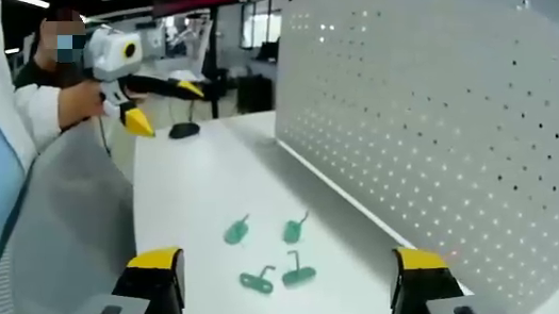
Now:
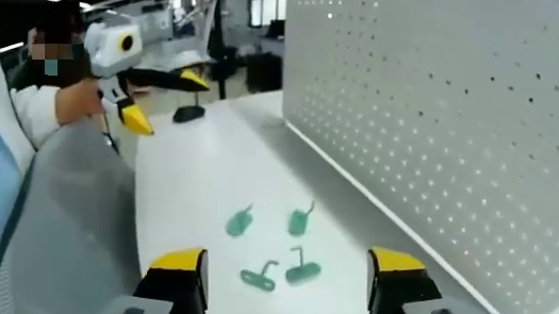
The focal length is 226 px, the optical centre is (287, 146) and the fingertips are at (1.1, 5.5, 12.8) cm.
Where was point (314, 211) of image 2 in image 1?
[308, 220]
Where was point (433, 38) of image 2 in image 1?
[418, 59]
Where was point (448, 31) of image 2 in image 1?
[432, 52]
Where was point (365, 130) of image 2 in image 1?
[354, 145]
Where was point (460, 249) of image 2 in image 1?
[448, 250]
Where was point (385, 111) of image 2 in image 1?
[373, 127]
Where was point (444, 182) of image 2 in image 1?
[429, 188]
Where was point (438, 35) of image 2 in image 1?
[422, 56]
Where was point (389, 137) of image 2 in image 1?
[376, 151]
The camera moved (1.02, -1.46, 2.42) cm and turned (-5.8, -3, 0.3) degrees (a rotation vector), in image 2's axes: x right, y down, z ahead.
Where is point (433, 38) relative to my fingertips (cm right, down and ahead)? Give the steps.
Same point in image 1: (418, 59)
Lens distortion: too large to triangulate
Depth ~ 20.1 cm
Right of the camera ~ 17.2 cm
Down from the camera ~ -12.6 cm
From the fingertips = (right, down, depth) - fingertips = (17.2, -12.6, 20.1) - (1.1, 5.5, 12.8) = (16.1, -18.1, 7.3) cm
Between the fingers? no
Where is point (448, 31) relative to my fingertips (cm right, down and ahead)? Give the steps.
Same point in image 1: (432, 52)
Lens distortion: too large to triangulate
Depth ~ 18.0 cm
Right of the camera ~ 18.1 cm
Down from the camera ~ -12.9 cm
From the fingertips = (right, down, depth) - fingertips = (18.1, -12.9, 18.0) - (1.1, 5.5, 12.8) = (17.0, -18.4, 5.2) cm
Between the fingers? no
